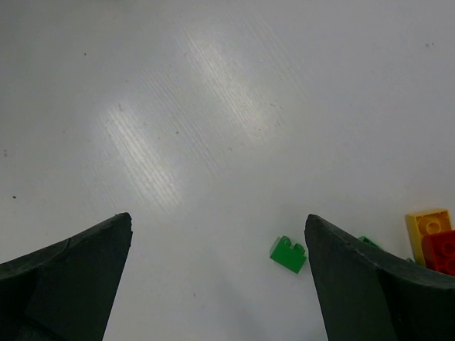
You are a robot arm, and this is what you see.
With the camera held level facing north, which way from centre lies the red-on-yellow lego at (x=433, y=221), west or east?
East
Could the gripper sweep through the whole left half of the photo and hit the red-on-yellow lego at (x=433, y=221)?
No
